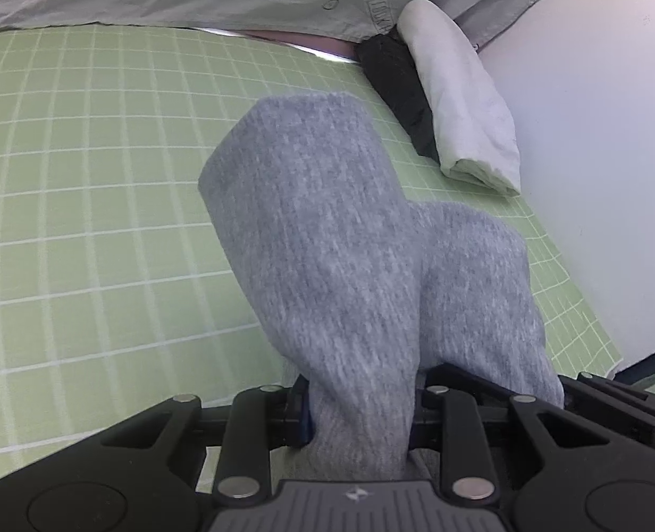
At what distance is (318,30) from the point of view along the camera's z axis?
61.1 centimetres

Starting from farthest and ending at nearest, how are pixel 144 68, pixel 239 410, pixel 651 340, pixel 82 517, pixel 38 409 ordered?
1. pixel 651 340
2. pixel 144 68
3. pixel 38 409
4. pixel 239 410
5. pixel 82 517

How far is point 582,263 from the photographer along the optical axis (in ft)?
2.025

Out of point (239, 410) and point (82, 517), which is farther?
point (239, 410)

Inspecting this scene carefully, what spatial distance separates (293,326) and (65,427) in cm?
19.5

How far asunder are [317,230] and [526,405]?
0.071m

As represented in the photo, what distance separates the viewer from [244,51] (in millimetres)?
523

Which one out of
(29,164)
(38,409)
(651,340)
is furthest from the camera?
(651,340)

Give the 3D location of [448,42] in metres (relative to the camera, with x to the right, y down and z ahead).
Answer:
(0.204, -0.391, 0.593)

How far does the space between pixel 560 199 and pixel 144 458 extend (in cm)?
75.0

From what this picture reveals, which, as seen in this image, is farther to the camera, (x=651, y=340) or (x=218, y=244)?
(x=651, y=340)

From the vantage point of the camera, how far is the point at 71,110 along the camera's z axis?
0.316 metres

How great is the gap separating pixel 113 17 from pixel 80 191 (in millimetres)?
334

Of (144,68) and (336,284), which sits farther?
(144,68)

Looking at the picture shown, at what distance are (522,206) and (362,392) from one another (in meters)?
0.721

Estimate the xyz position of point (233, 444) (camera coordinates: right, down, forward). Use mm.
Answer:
(-20, 36, 74)

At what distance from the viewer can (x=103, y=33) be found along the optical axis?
40.0 centimetres

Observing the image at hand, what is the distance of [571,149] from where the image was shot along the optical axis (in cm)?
60.2

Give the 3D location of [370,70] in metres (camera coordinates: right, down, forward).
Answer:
(0.069, -0.334, 0.620)

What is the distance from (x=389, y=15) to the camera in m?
0.631

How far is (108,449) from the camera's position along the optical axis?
2.54 inches

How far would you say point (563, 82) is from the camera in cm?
58.4

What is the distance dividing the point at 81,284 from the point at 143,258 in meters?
0.054
